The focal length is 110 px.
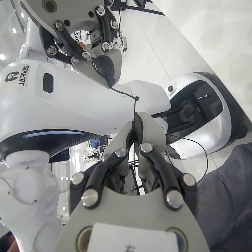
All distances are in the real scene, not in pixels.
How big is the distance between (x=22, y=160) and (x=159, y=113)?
46.1 centimetres

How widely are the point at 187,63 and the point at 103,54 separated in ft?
4.261

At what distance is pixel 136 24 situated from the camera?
6.109 ft

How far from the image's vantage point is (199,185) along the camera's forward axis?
0.468 metres

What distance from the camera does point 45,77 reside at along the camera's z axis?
0.284 meters

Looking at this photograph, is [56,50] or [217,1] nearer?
[56,50]

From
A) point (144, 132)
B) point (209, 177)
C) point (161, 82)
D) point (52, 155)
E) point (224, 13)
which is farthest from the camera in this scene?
point (161, 82)

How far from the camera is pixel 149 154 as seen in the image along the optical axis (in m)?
0.084

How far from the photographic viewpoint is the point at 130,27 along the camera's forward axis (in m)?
2.060

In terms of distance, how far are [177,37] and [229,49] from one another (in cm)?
128.5

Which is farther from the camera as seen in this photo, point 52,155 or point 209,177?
point 209,177

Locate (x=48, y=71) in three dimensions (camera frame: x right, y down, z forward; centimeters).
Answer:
(-21.0, -14.9, 29.9)

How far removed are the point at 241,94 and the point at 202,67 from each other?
0.977 metres

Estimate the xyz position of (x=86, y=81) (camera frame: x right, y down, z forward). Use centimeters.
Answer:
(-12.7, -14.6, 36.7)

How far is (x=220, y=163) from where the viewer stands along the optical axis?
841 mm

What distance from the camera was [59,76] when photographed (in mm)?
314

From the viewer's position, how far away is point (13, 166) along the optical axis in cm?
24.0
